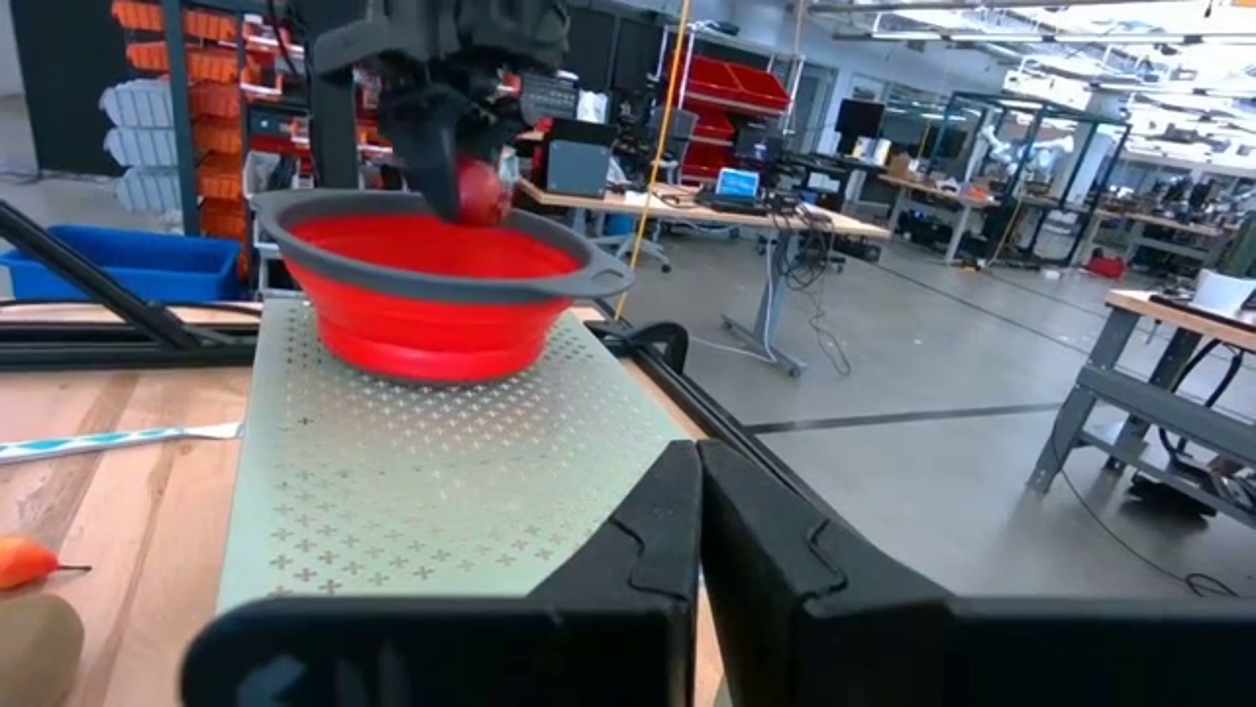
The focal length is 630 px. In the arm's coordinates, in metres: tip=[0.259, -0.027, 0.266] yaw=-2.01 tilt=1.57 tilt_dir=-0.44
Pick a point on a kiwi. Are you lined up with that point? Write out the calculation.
Kiwi: at (42, 625)
Going straight down, the gripper lands: below the image
Gap right in the image: about -0.275 m
Gap up in the image: about 0.143 m
Image right, in the arm's axes = (cos(yaw), sin(yaw)) = (cos(-2.01), sin(-2.01)) = (-0.425, -0.905)
Image up, in the arm's axes = (-sin(yaw), cos(yaw)) = (0.905, -0.425)
Move = gap right * image right + gap up * image up = -0.275 * (-0.425, -0.905) + 0.143 * (0.905, -0.425) = (0.246, 0.188) m
New position = tip + move = (0.259, -0.027) + (0.246, 0.188) = (0.505, 0.161) m
Distance to move = sqrt(0.246^2 + 0.188^2) = 0.310 m
Lined up (within 0.02 m)? 0.310 >= 0.02, so no
